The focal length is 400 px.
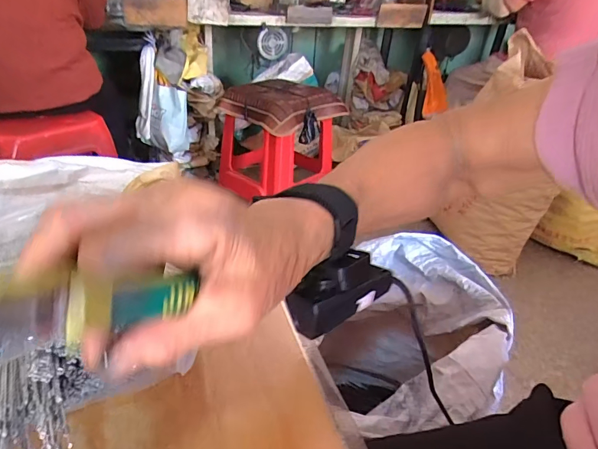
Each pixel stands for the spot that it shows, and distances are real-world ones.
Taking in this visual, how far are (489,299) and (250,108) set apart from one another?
1.093m

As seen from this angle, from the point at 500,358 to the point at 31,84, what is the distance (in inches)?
54.22

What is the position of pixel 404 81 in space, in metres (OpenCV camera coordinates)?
(0.608, -0.833, 2.384)

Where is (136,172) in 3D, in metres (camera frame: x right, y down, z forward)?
(-0.199, -0.064, 0.473)

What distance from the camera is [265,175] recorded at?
1.600 metres

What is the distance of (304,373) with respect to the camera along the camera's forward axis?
12.02 inches

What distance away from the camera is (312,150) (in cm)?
215.3

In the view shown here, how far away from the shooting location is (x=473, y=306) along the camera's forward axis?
0.702 m

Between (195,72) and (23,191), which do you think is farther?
(195,72)

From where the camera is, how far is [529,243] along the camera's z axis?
63.69 inches

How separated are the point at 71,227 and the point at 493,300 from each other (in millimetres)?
684

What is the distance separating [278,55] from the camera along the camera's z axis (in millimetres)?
2053

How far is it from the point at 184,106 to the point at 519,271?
1476 mm

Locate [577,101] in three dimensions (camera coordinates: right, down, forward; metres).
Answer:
(0.163, -0.072, 0.250)

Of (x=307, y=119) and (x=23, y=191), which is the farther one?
(x=307, y=119)

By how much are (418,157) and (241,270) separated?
0.619ft

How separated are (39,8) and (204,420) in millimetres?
1256

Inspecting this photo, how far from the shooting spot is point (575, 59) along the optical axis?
25.6 cm

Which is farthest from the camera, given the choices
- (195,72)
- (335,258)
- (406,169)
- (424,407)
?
(195,72)

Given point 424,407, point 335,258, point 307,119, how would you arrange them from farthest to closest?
1. point 307,119
2. point 424,407
3. point 335,258

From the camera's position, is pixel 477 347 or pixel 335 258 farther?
pixel 477 347

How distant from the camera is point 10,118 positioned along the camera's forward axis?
1.179 m

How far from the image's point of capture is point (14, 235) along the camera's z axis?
0.314m
